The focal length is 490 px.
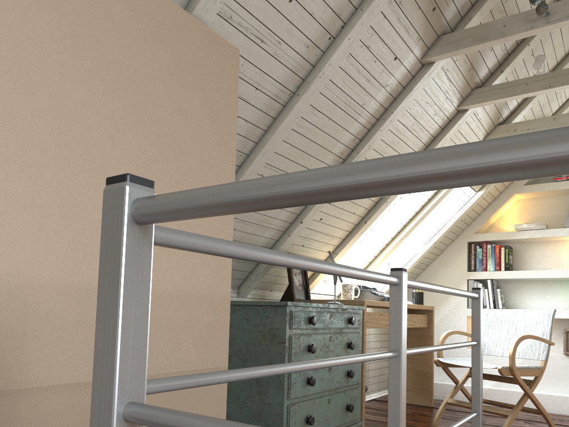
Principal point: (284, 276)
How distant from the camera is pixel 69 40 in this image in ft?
3.51

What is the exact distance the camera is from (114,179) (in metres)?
0.42

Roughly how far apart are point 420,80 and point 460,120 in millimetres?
615

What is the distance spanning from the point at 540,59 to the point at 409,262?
6.21 ft

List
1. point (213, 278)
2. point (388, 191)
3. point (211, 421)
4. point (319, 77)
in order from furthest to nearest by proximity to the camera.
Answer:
1. point (319, 77)
2. point (213, 278)
3. point (211, 421)
4. point (388, 191)

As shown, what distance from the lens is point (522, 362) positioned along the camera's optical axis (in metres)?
3.99

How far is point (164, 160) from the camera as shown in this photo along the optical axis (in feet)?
4.23

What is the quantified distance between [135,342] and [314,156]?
6.57 ft

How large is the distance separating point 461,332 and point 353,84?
1956 mm

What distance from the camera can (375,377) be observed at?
170 inches

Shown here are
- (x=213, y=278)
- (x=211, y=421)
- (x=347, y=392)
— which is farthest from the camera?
(x=347, y=392)

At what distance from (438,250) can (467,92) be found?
188 cm

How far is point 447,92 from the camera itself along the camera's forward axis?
2544 millimetres

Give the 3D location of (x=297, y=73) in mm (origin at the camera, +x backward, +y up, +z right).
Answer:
(-1855, 774, 47)

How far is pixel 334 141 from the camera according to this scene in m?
2.30

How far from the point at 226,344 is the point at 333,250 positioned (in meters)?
1.77

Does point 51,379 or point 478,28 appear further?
point 478,28

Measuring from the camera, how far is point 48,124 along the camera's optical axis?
1028 millimetres

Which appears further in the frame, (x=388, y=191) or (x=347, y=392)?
(x=347, y=392)

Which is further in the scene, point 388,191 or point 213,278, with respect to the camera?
point 213,278

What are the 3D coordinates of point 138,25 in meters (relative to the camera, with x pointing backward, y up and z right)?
(-1.23, 0.63, -0.37)

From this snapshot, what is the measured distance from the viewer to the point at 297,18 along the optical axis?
1.67 metres

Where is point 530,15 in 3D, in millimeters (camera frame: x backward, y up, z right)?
(-1970, 1052, 991)
